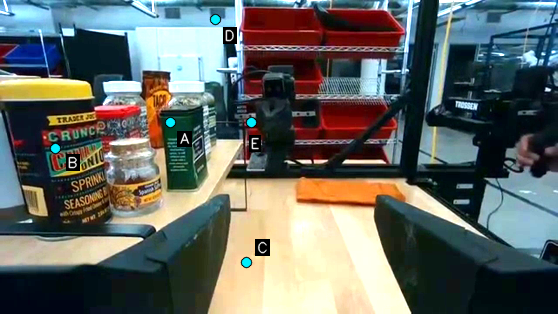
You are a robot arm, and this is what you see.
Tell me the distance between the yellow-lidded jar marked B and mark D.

Somewhere around 497.0 centimetres.

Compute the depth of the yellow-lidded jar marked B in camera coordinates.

Close to 18.7 centimetres.

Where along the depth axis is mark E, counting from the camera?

Looks like 63.9 centimetres.

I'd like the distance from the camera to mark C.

The camera is 41.4 centimetres from mark C.

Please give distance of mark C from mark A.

About 24.2 centimetres, straight-line.

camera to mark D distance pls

Looks like 452.5 centimetres.

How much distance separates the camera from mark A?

Around 27.0 centimetres.

